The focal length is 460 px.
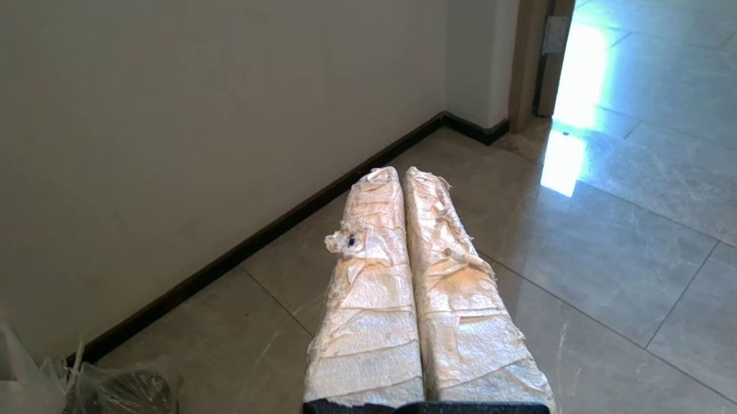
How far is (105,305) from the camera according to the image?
905mm

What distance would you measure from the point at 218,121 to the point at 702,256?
1.047 meters

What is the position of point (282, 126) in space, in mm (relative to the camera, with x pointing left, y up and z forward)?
(193, 178, 1025)

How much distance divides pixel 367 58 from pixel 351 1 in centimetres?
14.7

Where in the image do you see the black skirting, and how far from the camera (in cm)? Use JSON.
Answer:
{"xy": [273, 231], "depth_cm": 114.0}

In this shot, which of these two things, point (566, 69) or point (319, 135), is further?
point (566, 69)

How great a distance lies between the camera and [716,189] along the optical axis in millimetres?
1140

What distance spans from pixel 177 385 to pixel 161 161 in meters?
0.424

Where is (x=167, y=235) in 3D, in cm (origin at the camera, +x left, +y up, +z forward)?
(41.2, -5.9, 93.9)

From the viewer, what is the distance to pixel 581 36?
1881 mm

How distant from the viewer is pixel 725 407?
761 millimetres

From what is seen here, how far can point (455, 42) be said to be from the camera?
1275 mm

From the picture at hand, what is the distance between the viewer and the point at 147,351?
3.080 ft

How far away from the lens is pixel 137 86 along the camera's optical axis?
30.39 inches

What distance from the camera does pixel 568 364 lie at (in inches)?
33.02

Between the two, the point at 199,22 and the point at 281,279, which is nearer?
the point at 199,22

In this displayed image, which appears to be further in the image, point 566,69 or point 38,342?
point 566,69

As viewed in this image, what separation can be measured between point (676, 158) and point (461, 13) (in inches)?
27.13

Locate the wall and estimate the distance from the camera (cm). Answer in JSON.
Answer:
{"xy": [152, 95], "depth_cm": 79.5}
